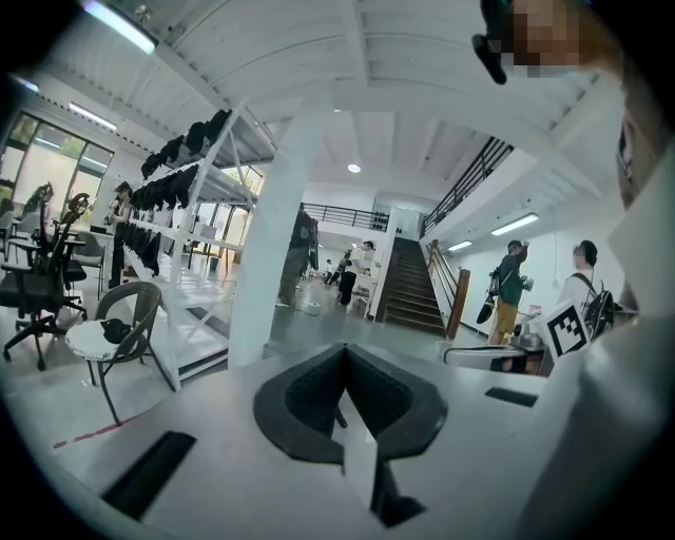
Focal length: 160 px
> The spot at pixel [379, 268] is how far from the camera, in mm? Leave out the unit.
3093
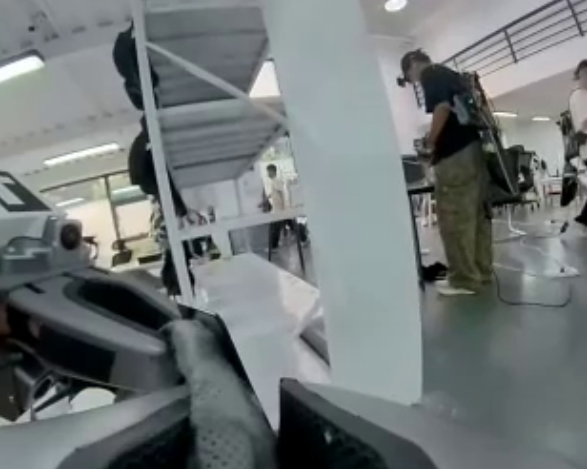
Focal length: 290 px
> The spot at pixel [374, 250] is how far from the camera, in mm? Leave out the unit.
825
